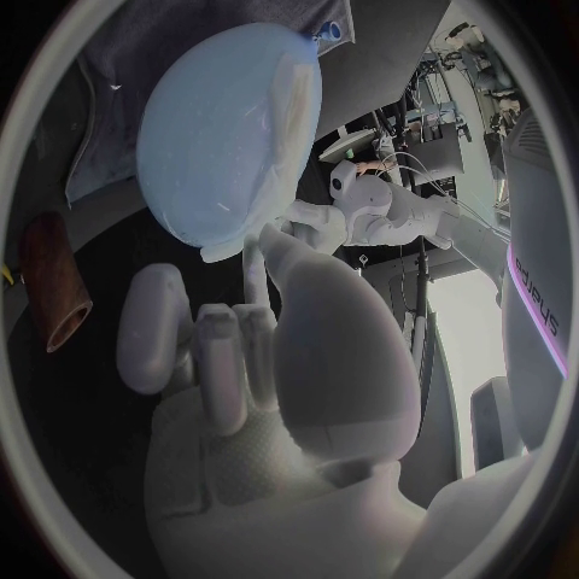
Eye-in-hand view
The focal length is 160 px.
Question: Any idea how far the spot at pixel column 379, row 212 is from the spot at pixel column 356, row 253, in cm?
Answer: I get 257.1 centimetres.

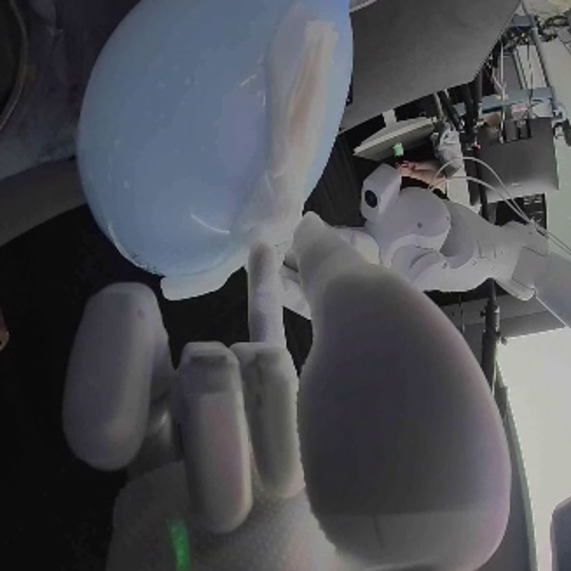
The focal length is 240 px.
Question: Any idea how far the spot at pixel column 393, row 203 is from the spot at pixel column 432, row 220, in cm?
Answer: I get 5.2 centimetres.

